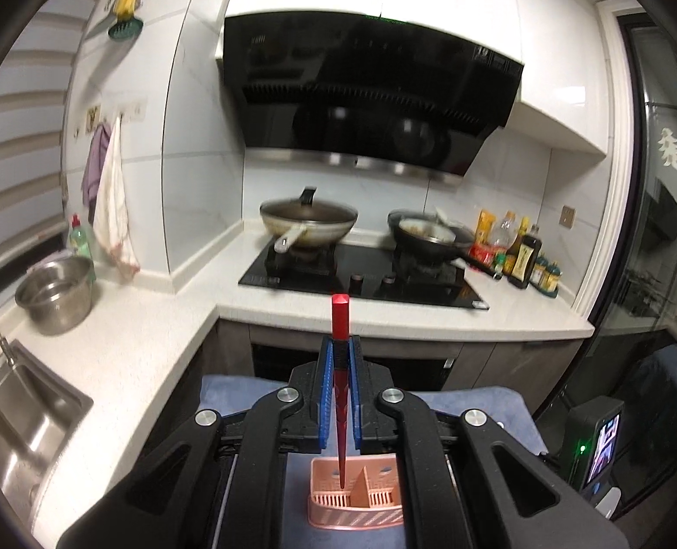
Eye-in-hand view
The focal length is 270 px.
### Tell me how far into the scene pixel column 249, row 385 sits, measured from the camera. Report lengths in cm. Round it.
48

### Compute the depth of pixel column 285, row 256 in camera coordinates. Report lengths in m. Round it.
0.87

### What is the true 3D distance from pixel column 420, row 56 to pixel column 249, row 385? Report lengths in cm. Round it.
91

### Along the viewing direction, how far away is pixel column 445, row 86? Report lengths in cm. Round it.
59

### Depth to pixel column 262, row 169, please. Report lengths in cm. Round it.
104

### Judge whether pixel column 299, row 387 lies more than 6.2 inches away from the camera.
nope

